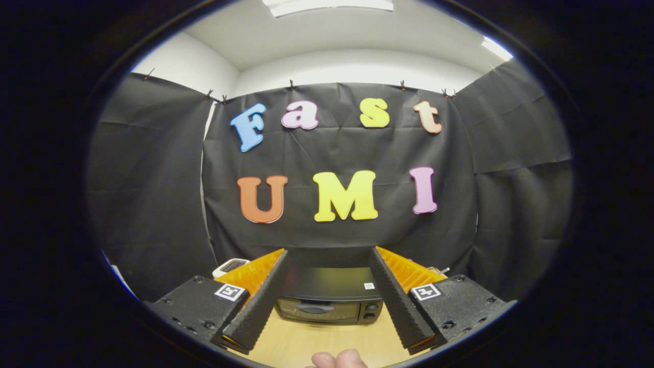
the surface at (212, 267) / the surface at (464, 154) distance: 2010 mm.
the toaster oven compared to the surface at (312, 122), nearer: The toaster oven.
